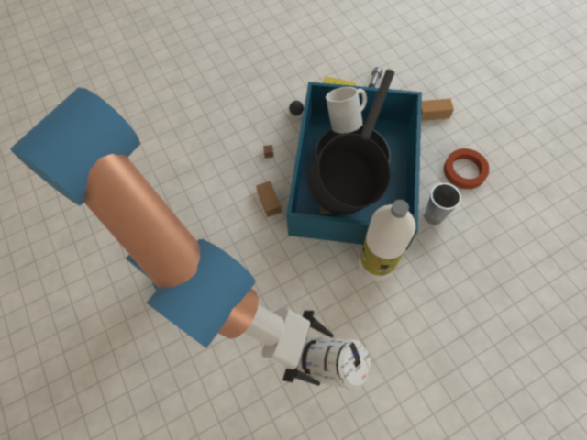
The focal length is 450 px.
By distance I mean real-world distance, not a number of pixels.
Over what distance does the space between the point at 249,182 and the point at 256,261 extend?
0.227m

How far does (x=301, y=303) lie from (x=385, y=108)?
1.919ft

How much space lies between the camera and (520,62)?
1352 mm

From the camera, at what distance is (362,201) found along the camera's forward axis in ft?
3.515

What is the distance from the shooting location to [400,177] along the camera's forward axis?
1193 mm

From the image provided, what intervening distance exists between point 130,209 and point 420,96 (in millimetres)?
861

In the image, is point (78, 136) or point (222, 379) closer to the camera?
point (78, 136)

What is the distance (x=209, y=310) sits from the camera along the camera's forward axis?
57.5 cm

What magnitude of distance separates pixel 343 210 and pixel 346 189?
0.084 metres

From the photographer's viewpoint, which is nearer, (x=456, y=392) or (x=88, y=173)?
(x=88, y=173)

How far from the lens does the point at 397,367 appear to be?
99.2 cm

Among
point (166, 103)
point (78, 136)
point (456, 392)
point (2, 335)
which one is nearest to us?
point (78, 136)

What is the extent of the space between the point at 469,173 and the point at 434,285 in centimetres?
33.6

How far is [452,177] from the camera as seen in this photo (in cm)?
116.4

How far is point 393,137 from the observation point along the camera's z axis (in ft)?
4.090

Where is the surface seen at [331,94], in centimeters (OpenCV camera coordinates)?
(9.9, -32.6, 116.0)

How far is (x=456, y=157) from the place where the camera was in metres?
1.190

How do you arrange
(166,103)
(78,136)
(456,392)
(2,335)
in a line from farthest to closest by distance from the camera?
(166,103) > (2,335) > (456,392) > (78,136)

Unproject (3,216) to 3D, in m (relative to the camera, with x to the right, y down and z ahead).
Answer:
(-0.770, -0.009, 1.181)

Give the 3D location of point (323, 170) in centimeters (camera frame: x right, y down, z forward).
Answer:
(7.1, -11.7, 106.3)

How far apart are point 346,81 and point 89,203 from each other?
0.936m

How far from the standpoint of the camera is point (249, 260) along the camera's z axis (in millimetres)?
1109
